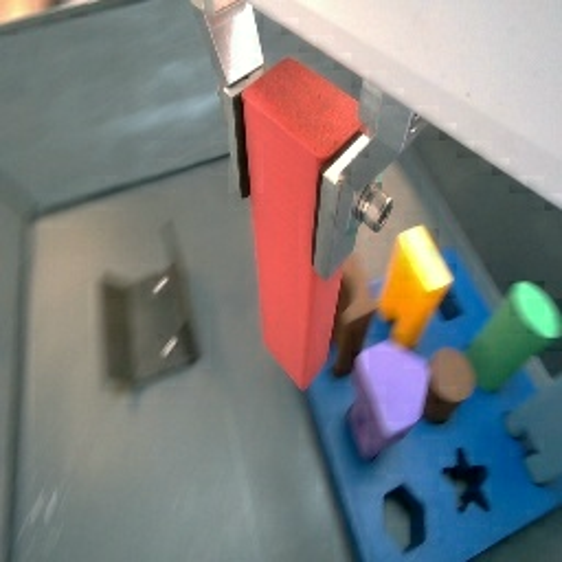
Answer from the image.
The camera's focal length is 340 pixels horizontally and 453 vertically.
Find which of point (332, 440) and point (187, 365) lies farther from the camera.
That's point (187, 365).
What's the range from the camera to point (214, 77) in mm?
Somewhere near 577mm.
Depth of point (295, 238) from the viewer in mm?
Its depth is about 144mm.
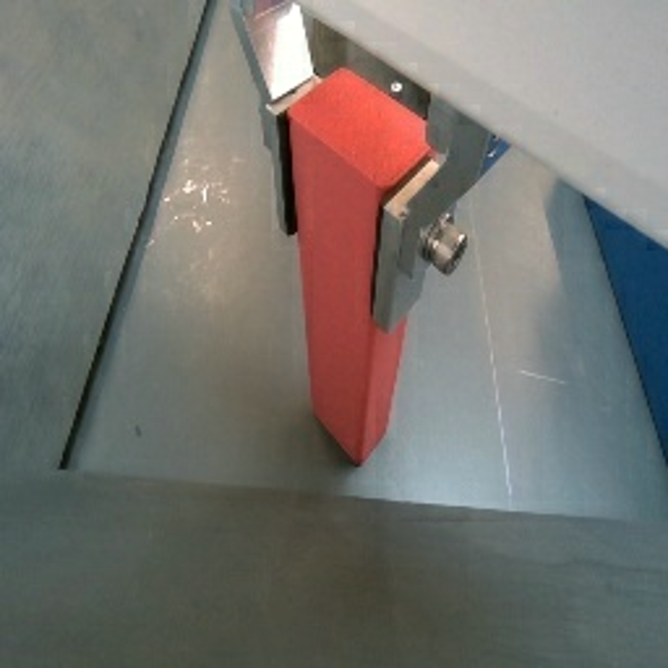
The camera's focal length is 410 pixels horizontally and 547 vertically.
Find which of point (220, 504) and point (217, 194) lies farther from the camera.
That's point (217, 194).
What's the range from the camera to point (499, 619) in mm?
Somewhere near 147mm.
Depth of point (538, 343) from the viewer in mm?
Its depth is about 265mm.
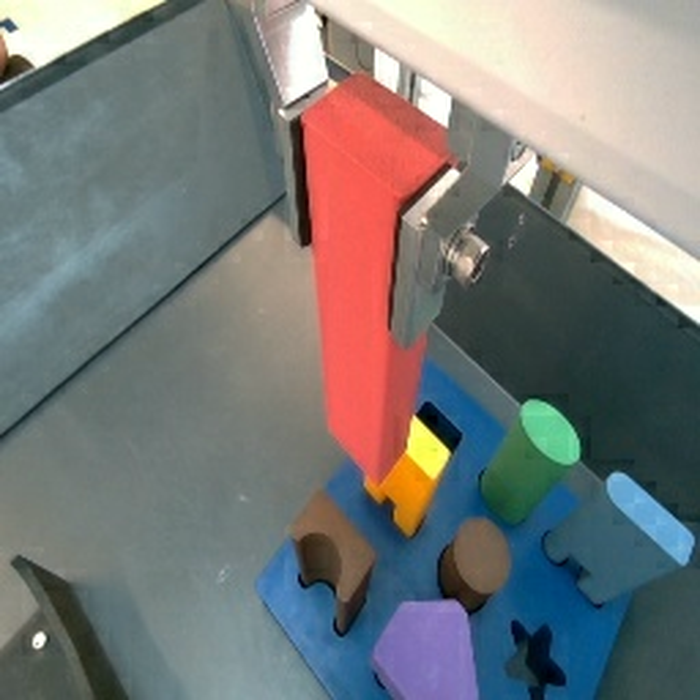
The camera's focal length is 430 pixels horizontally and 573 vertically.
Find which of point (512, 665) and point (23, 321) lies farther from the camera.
That's point (23, 321).
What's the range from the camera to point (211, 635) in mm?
Somewhere near 371mm.
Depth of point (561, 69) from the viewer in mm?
Its depth is about 63mm.
